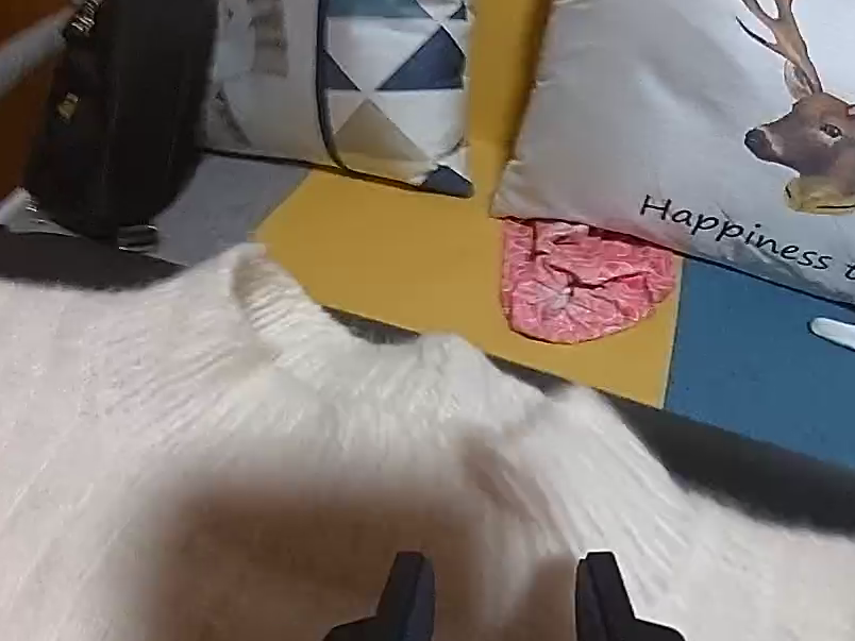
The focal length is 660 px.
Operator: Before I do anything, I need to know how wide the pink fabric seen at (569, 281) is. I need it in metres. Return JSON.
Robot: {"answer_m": 0.140}
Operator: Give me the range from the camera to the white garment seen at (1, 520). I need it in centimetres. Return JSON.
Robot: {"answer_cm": 13.6}
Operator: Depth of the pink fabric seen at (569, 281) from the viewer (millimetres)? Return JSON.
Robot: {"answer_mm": 517}
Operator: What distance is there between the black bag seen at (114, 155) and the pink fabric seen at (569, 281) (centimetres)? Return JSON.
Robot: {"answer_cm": 43.8}
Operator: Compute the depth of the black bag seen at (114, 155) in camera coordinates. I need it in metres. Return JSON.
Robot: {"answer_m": 0.506}
